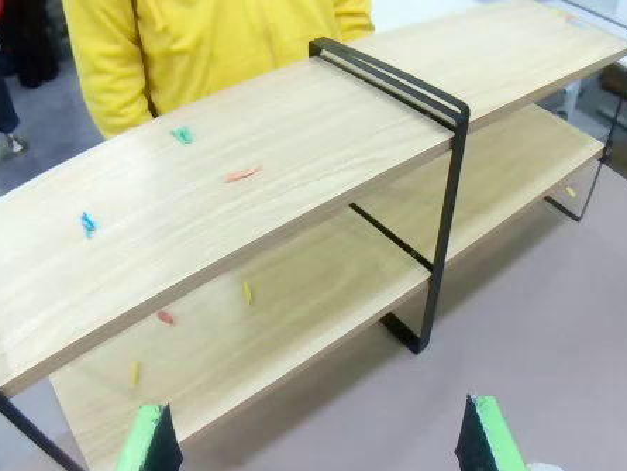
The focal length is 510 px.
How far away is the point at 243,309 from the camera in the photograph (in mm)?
524

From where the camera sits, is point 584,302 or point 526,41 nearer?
point 526,41

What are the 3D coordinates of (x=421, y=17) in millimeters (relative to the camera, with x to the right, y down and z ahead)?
(330, -671, 1451)

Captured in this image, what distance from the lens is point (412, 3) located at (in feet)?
5.084

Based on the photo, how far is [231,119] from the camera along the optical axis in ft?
1.465

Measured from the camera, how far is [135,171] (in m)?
0.401

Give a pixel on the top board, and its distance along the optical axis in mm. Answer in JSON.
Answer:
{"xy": [240, 176], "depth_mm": 387}

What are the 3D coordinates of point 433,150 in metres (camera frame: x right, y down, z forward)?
(0.098, -0.071, 0.408)

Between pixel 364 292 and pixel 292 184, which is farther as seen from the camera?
pixel 364 292

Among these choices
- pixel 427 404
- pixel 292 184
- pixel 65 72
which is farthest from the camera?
pixel 65 72

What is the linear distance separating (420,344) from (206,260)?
39.8 cm

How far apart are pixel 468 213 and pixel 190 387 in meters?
0.378

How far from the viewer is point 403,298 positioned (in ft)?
1.740

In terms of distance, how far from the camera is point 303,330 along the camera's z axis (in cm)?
50.2

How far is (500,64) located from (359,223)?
24.7 cm

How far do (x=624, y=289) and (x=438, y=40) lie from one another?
0.489 m

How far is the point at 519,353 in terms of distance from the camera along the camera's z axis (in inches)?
25.32

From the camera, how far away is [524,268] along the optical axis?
74.5 centimetres
